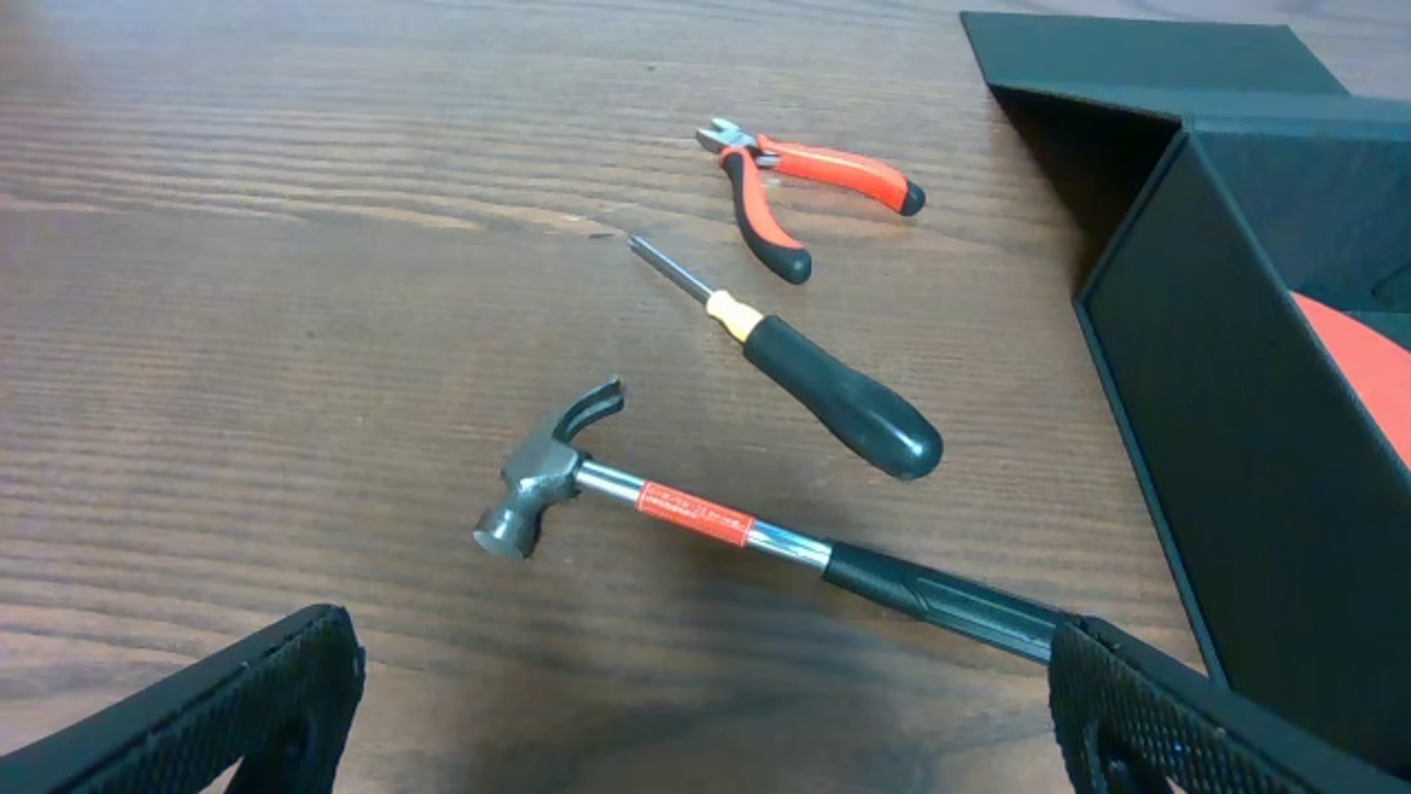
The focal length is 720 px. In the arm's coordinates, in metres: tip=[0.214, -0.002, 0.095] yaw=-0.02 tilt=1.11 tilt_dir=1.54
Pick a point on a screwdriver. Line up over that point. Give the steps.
Screwdriver: at (860, 409)
Where the gripper would land: (693, 787)
Offset right in the image ≈ 0.052 m
Offset up in the image ≈ 0.107 m
Image right, in the arm's axes = (cos(yaw), sin(yaw)) = (cos(-0.02), sin(-0.02)) = (1.000, -0.020)
Image up, in the arm's axes = (-sin(yaw), cos(yaw)) = (0.020, 1.000)
Move = offset right · image right + offset up · image up = 0.052 · (1.000, -0.020) + 0.107 · (0.020, 1.000) = (0.054, 0.106) m
New position = tip + move = (0.214, -0.002) + (0.054, 0.106) = (0.268, 0.104) m
Length of the move = √(0.054² + 0.106²) = 0.119 m
Lined up before moving (within 0.02 m)? 0.119 ≥ 0.02, so no
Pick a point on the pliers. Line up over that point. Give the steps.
Pliers: at (752, 153)
Where the gripper would land: (693, 787)
Offset right in the image ≈ 0.021 m
Offset up in the image ≈ 0.253 m
Image right, in the arm's axes = (cos(yaw), sin(yaw)) = (cos(-0.02), sin(-0.02)) = (1.000, -0.020)
Image up, in the arm's axes = (-sin(yaw), cos(yaw)) = (0.020, 1.000)
Move = offset right · image right + offset up · image up = 0.021 · (1.000, -0.020) + 0.253 · (0.020, 1.000) = (0.026, 0.253) m
New position = tip + move = (0.214, -0.002) + (0.026, 0.253) = (0.240, 0.251) m
Length of the move = √(0.026² + 0.253²) = 0.254 m
Lined up before moving (within 0.02 m)? 0.254 ≥ 0.02, so no
